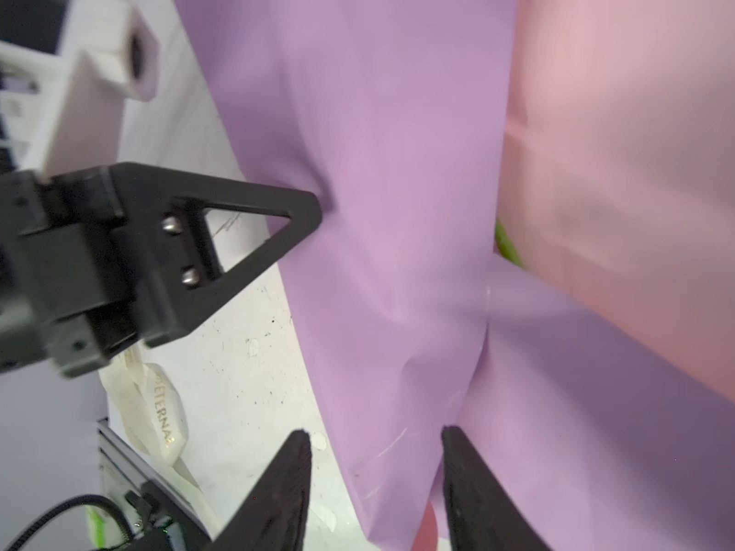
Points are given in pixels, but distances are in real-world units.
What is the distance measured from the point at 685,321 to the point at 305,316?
18.0 cm

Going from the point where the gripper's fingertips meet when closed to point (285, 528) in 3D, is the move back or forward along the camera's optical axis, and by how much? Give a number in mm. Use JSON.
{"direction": "back", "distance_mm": 22}

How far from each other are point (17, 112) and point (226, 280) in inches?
3.80

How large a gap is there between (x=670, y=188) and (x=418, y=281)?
0.308 feet

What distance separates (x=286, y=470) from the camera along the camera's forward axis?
77mm

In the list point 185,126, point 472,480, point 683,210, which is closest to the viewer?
point 472,480

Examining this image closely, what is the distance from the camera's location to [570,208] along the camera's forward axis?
11.4 centimetres

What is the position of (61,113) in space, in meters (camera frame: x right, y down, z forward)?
(-0.116, -0.058, 0.118)

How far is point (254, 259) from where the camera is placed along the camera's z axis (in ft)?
0.453

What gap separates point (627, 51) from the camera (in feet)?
0.327

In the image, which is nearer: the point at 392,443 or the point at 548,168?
the point at 548,168

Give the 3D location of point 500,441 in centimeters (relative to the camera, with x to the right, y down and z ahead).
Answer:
(5.9, 6.8, 13.8)

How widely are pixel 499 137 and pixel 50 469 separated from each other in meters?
0.752

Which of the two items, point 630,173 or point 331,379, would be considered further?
point 331,379

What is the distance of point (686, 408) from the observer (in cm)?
10.0

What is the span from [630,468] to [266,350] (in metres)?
0.213

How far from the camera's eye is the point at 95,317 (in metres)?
0.107

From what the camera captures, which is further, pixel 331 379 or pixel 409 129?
pixel 331 379

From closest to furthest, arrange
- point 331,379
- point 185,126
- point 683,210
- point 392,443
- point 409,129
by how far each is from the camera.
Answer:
point 683,210
point 409,129
point 392,443
point 331,379
point 185,126

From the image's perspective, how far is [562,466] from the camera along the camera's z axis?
0.404ft

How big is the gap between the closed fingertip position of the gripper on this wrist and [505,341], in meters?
0.072

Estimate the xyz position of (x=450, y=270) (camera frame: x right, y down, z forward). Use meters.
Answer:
(0.038, -0.002, 0.141)

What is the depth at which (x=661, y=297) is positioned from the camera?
0.101 m

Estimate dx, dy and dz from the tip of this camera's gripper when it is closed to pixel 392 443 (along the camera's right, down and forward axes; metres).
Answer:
(0.013, 0.038, 0.077)

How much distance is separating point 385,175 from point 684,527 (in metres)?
0.161

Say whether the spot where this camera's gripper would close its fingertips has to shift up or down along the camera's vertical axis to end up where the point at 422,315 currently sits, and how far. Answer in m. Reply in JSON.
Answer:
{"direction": "up", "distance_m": 0.030}

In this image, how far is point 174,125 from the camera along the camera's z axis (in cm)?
30.1
